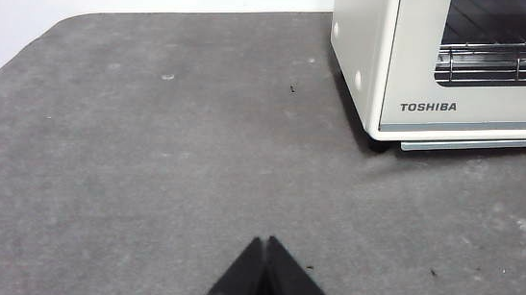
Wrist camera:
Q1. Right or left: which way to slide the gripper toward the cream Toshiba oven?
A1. right

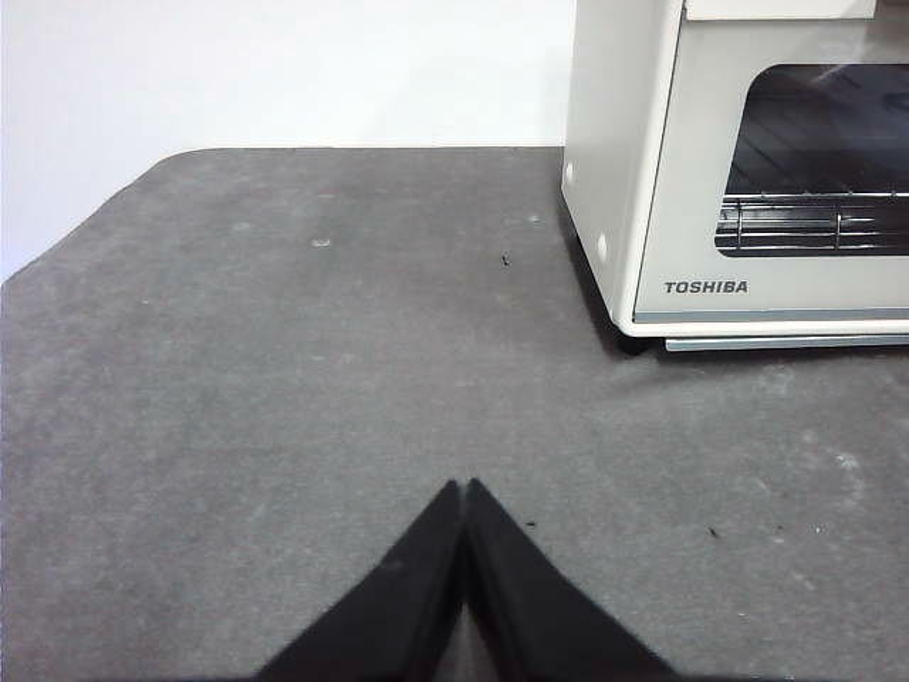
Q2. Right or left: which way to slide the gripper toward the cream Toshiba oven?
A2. right

